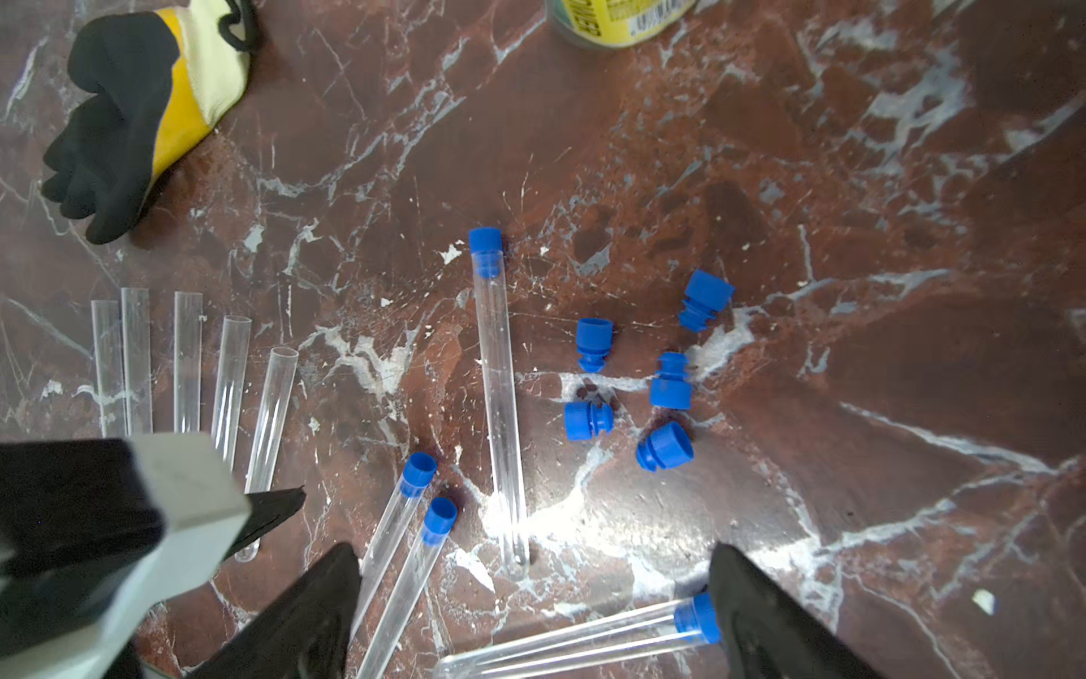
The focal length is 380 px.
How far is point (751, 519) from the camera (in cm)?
15.5
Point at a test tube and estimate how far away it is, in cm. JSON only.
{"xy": [492, 307], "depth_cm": 18.7}
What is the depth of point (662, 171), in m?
0.160
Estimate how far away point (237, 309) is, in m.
0.268
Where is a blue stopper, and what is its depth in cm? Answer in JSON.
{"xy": [710, 293], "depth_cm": 14.3}
